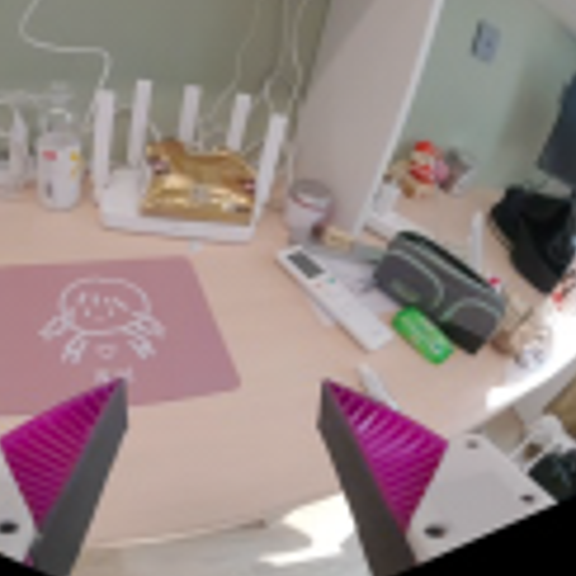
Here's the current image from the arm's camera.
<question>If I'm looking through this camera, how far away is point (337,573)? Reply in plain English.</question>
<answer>Point (337,573) sits 96 cm from the camera.</answer>
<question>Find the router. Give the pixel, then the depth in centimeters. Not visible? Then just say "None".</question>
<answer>(181,228), 55 cm</answer>
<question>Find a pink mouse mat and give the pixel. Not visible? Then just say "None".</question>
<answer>(115,328)</answer>
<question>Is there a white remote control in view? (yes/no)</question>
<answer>yes</answer>
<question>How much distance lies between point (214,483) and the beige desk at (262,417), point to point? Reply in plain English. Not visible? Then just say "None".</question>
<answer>Point (214,483) and the beige desk at (262,417) are 9 cm apart.</answer>
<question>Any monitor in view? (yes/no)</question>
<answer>no</answer>
